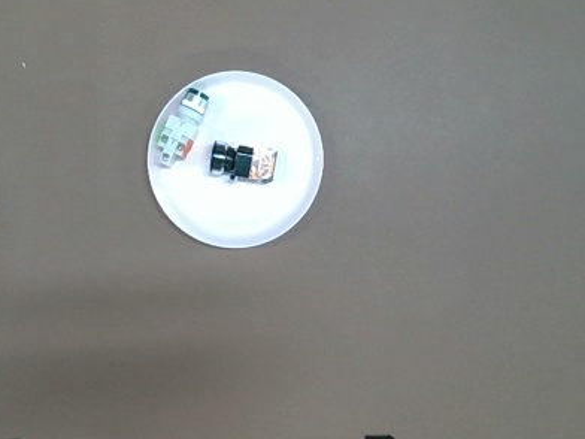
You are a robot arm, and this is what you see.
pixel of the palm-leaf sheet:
not in view
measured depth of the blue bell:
blue bell not visible
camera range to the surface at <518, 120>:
642 millimeters
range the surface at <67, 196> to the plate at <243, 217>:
194 millimeters
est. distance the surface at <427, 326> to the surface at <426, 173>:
165 millimeters
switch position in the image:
<245, 163>
